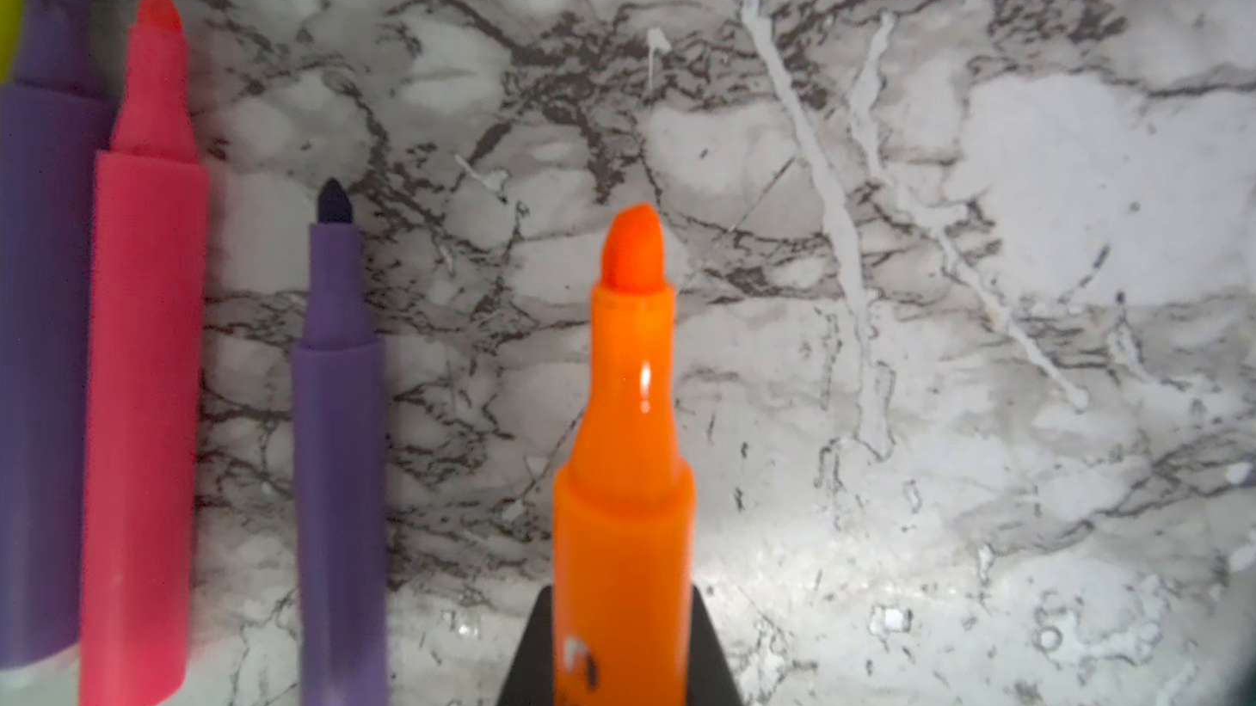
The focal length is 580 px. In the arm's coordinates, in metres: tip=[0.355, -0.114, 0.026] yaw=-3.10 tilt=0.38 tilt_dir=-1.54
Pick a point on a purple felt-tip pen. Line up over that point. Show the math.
Purple felt-tip pen: pixel (341, 353)
Going straight down, the gripper lands at: (610, 549)
Gap right in the image ≈ -0.045 m
Gap up in the image ≈ 0.040 m
Image right, in the arm's axes = (cos(yaw), sin(yaw)) = (cos(-3.10), sin(-3.10)) = (-0.999, -0.042)
Image up, in the arm's axes = (-sin(yaw), cos(yaw)) = (0.042, -0.999)
Move = gap right × image right + gap up × image up = -0.045 × (-0.999, -0.042) + 0.040 × (0.042, -0.999) = (0.047, -0.038) m
Goal = tip + move = (0.355, -0.114) + (0.047, -0.038) = (0.402, -0.152) m
Distance to move = √(0.047² + (-0.038)²) = 0.060 m
Already lined up (within 0.02 m)? 0.060 ≥ 0.02, so no
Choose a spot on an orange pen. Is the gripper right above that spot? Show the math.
Orange pen: pixel (622, 524)
Going straight down, the gripper lands at: (610, 549)
Gap right in the image ≈ 0.000 m
Gap up in the image ≈ 0.031 m
Image right, in the arm's axes = (cos(yaw), sin(yaw)) = (cos(-3.10), sin(-3.10)) = (-0.999, -0.042)
Image up, in the arm's axes = (-sin(yaw), cos(yaw)) = (0.042, -0.999)
Move = gap right × image right + gap up × image up = 0.000 × (-0.999, -0.042) + 0.031 × (0.042, -0.999) = (0.001, -0.031) m
Goal = tip + move = (0.355, -0.114) + (0.001, -0.031) = (0.356, -0.145) m
Distance to move = √(0.001² + (-0.031)²) = 0.031 m
Lined up (within 0.02 m)? 0.031 ≥ 0.02, so no
